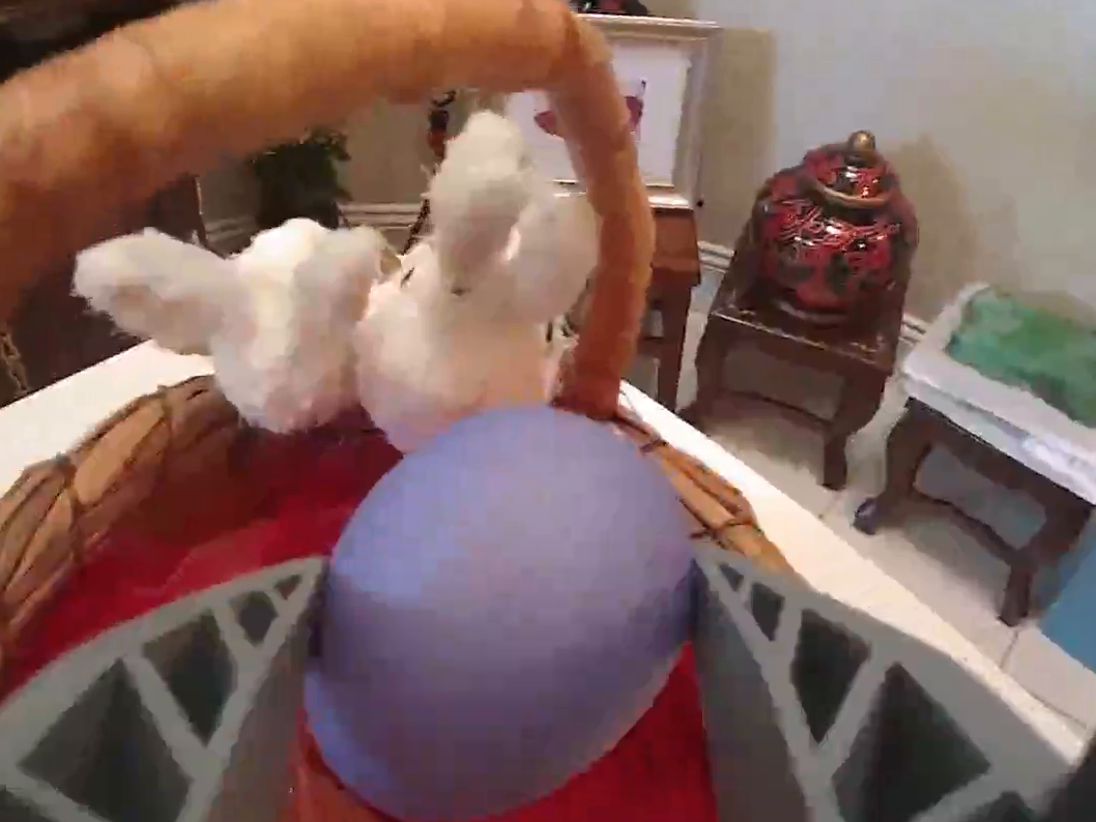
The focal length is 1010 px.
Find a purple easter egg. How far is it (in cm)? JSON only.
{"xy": [506, 619], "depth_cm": 10.2}
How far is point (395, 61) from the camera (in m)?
0.120
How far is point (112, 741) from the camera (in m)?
0.090
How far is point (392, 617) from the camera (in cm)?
10.6
